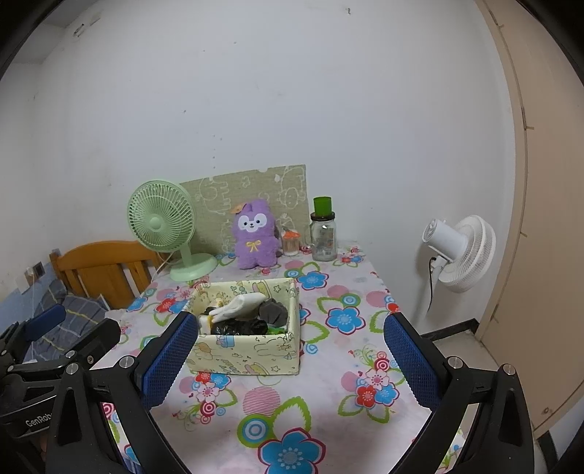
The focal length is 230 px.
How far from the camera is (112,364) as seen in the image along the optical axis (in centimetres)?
32.6

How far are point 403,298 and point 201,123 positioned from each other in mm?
1074

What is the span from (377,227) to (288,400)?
668 mm

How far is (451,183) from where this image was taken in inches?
27.66

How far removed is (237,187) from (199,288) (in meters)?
0.42

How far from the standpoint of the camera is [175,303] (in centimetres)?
53.8

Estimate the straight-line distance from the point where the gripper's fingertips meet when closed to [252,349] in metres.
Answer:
0.20

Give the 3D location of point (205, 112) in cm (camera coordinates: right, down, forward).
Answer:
(-28.3, -46.0, 60.9)

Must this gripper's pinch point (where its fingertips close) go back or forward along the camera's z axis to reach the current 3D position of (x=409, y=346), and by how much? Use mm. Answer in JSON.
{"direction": "back", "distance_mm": 49}

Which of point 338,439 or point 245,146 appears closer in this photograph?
point 338,439

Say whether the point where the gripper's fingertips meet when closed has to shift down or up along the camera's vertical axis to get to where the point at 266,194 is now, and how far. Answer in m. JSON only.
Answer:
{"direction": "up", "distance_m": 0.222}

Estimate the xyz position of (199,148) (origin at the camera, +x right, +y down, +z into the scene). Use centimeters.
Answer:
(-30.7, -34.4, 66.1)

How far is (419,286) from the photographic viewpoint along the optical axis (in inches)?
34.95

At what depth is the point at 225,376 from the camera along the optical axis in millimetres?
328

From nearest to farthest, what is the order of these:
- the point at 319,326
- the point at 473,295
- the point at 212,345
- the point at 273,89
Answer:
the point at 212,345
the point at 319,326
the point at 273,89
the point at 473,295

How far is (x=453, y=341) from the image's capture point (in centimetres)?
104.2

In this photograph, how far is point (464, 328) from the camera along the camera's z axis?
3.457ft

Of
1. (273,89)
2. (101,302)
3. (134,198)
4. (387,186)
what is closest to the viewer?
(134,198)

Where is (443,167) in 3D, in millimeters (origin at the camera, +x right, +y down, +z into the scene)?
(594, -321, 678)

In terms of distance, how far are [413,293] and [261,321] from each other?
2.709 ft

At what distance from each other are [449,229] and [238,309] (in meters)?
0.69

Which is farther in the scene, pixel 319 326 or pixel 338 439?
pixel 319 326

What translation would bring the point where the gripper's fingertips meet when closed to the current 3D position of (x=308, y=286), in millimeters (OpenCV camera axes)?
(46, 55, 430)

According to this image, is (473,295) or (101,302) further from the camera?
(473,295)

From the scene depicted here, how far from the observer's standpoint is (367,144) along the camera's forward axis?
663 mm

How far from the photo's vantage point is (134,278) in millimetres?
825

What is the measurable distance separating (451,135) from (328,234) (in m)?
0.66
